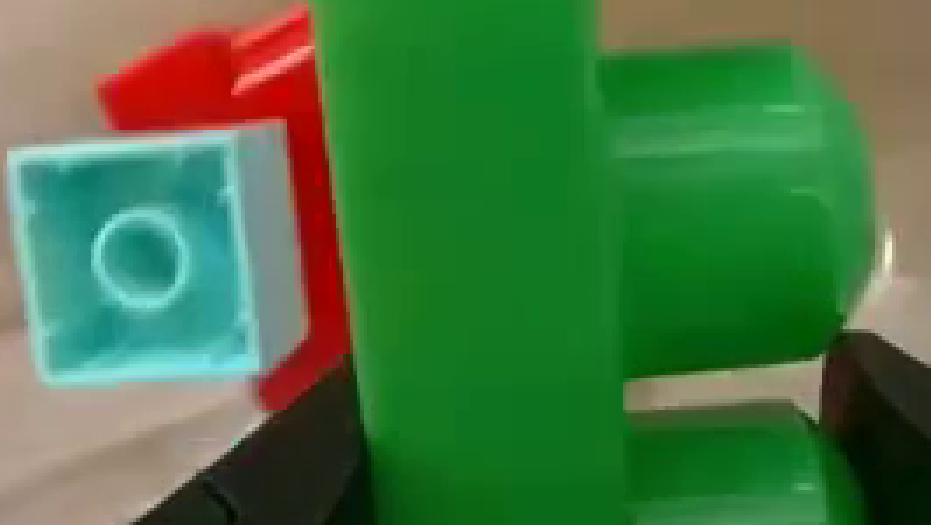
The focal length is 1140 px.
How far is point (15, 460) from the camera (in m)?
0.223
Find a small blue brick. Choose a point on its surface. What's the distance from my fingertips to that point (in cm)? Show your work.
Where the fingertips would meet: pixel (625, 380), depth ≈ 11.0 cm
Small blue brick: pixel (155, 243), depth ≈ 15.5 cm
Ahead = object depth - fingertip depth = 15.5 - 11.0 = 4.5 cm
Right of the fingertips ≈ -6.0 cm
Down from the fingertips ≈ -1.1 cm
Total distance = √(ahead² + right² + down²) = √(4.5² + (-6.0)² + (-1.1)²) = 7.6 cm
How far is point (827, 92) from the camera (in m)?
0.090
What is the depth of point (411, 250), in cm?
7.7
